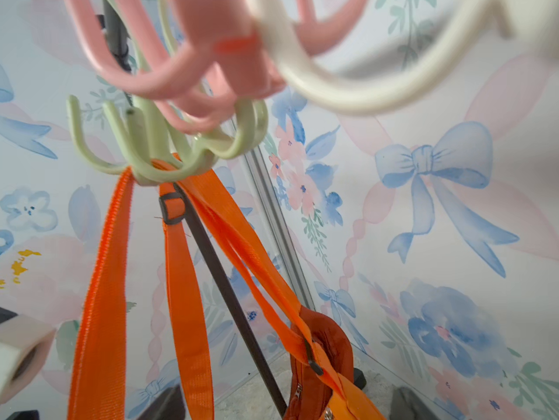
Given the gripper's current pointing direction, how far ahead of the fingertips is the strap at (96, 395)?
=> 0.044 metres ahead.
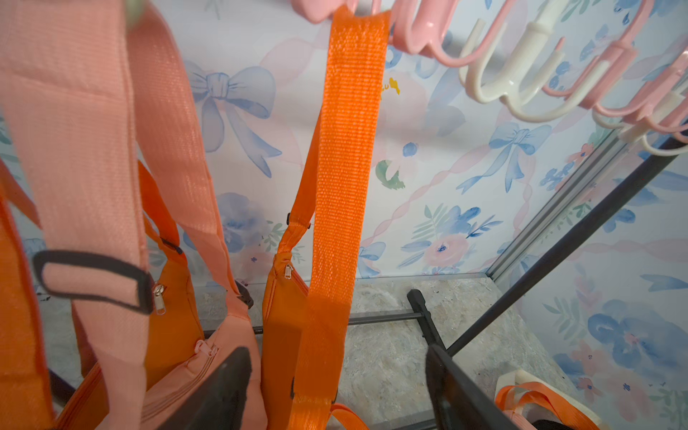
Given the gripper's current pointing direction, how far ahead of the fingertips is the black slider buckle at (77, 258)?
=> 0.023 metres ahead.
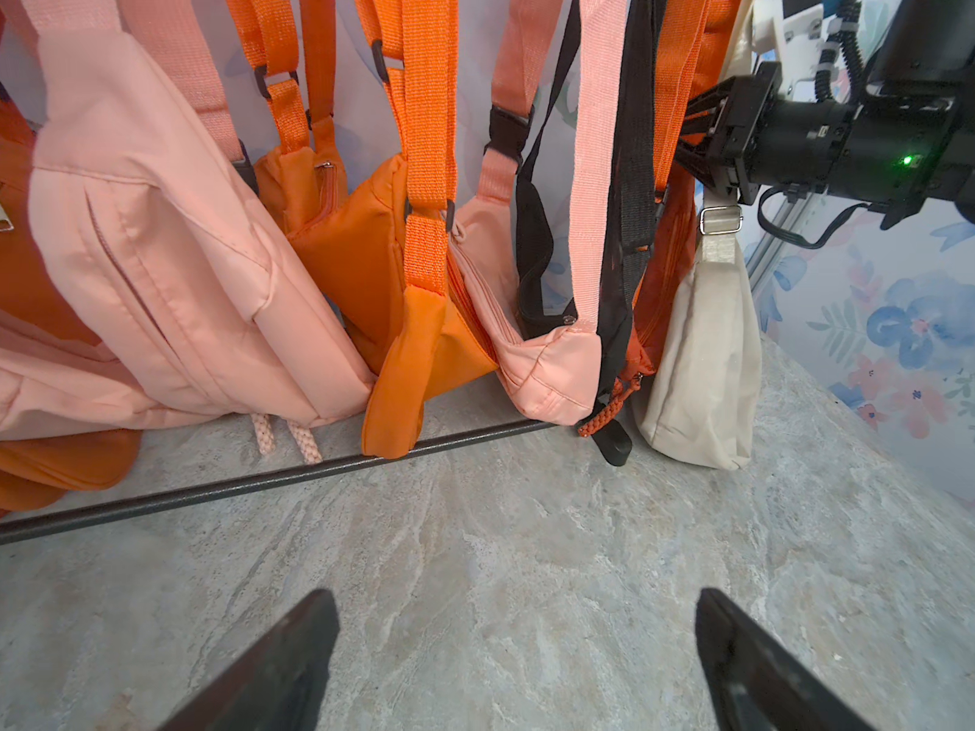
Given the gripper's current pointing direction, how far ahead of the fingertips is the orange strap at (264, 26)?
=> 0.233 metres ahead.
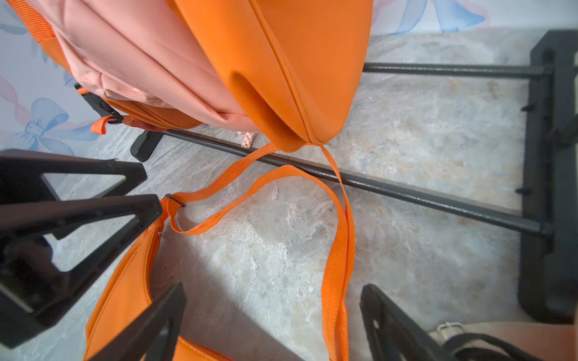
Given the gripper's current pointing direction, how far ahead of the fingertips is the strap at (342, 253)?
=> 0.091 metres ahead.
